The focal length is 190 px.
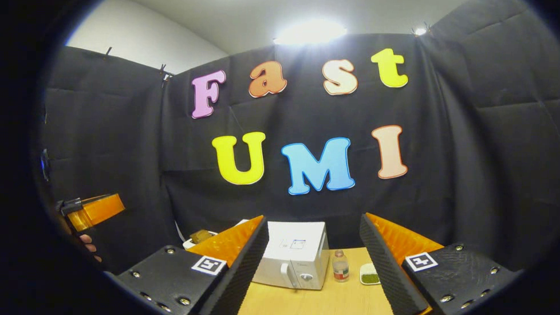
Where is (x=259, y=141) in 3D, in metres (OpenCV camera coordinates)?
(-0.103, -0.091, 0.908)

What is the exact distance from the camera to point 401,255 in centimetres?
7.1

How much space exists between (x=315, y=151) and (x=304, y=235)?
43.4 cm

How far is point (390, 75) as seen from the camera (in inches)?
29.79

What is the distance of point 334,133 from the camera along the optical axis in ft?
2.683

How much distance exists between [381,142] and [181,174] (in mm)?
1168

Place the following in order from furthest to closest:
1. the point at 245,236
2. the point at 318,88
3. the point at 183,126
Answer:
1. the point at 183,126
2. the point at 318,88
3. the point at 245,236

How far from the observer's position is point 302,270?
1.615 ft

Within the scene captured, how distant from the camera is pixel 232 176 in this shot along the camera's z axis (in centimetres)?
94.6

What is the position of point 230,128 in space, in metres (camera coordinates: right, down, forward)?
(-0.273, -0.175, 0.953)

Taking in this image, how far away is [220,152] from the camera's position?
0.967 metres

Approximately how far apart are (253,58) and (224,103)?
0.355 metres

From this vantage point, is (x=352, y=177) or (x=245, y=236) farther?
(x=352, y=177)

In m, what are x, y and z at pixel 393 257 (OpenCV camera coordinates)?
(0.058, 0.065, 0.072)

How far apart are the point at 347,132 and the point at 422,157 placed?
0.412 m

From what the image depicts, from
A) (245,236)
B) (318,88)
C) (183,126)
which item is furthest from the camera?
(183,126)

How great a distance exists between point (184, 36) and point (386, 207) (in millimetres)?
2939

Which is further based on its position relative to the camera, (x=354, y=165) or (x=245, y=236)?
(x=354, y=165)

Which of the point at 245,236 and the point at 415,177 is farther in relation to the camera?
the point at 415,177

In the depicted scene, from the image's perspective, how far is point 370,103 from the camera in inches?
30.60

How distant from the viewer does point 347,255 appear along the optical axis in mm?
714

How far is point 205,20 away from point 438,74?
2652 millimetres

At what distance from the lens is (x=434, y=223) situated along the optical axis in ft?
2.016
